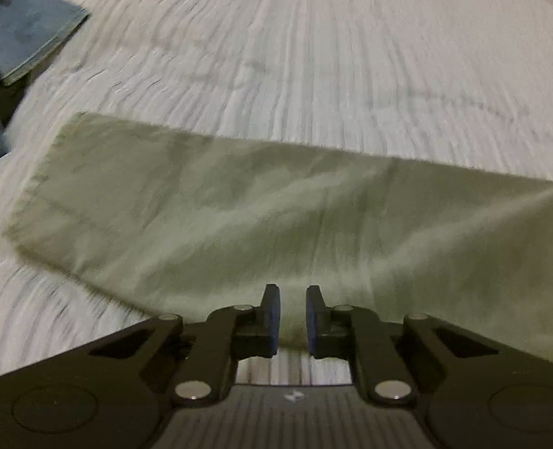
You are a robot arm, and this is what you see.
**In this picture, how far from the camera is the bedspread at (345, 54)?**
15.2 inches

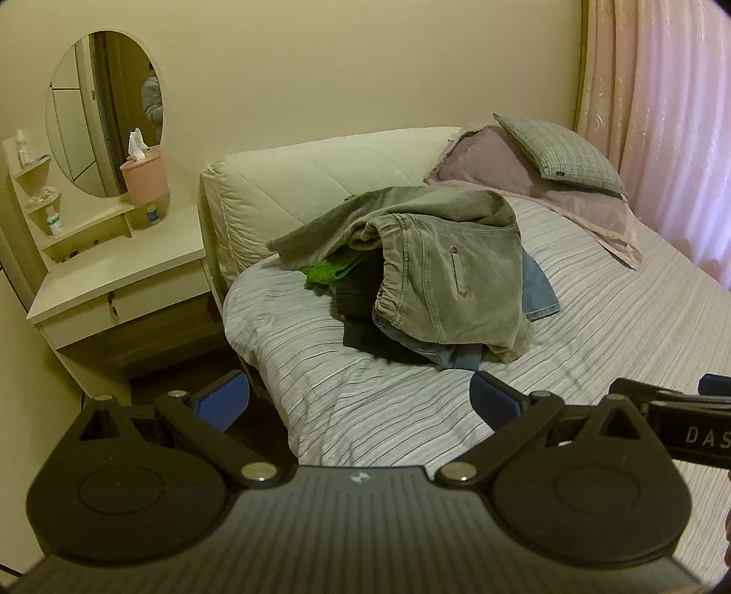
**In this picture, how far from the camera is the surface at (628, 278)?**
30.8 inches

